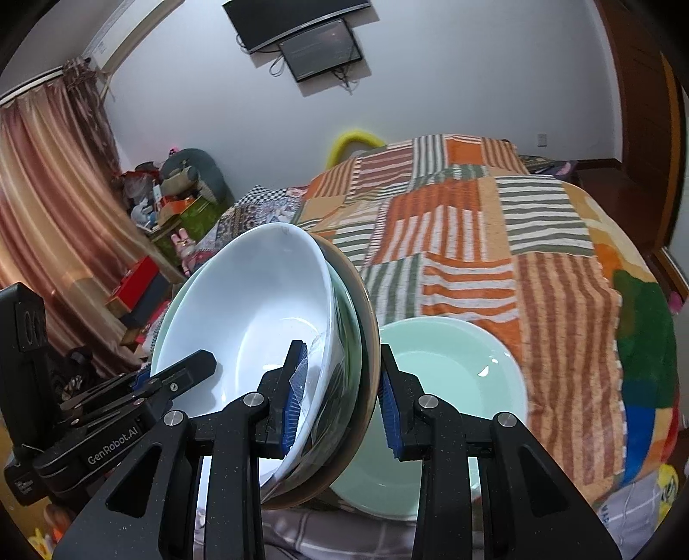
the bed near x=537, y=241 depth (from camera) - 0.26 m
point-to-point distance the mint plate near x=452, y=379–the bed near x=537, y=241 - 0.21 m
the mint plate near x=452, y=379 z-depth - 0.21 m
